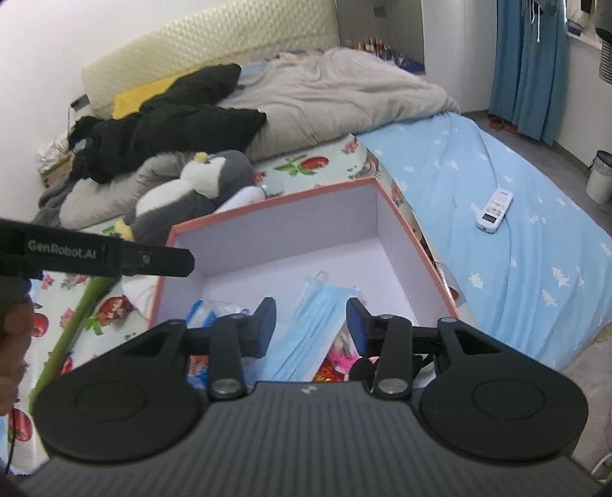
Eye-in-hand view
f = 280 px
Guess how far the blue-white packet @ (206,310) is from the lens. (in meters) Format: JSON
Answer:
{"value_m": 0.313}
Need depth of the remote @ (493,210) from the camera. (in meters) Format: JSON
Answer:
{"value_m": 0.442}
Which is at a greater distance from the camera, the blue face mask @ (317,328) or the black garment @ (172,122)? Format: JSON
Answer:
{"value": "black garment"}
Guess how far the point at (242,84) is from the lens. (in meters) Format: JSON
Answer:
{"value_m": 0.951}
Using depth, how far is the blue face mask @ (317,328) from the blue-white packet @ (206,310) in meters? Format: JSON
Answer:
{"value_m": 0.138}
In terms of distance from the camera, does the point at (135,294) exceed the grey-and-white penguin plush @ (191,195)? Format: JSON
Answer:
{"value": false}
